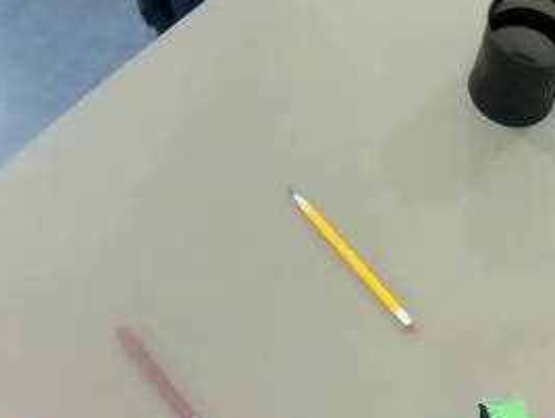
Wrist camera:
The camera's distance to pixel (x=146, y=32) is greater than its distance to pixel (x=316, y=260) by 126cm.
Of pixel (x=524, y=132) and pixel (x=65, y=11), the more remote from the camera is pixel (x=65, y=11).
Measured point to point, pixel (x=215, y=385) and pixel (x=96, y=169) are 23cm apart.
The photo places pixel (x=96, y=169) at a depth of 67cm.
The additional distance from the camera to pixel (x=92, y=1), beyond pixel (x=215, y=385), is 136cm.
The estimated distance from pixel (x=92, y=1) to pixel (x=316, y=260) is 155cm.
